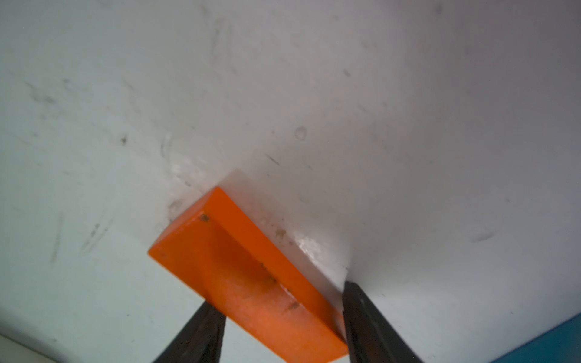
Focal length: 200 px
depth reading for point (171,306) (meters):
0.10
orange block position in the image:
(245,274)
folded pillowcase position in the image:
not found
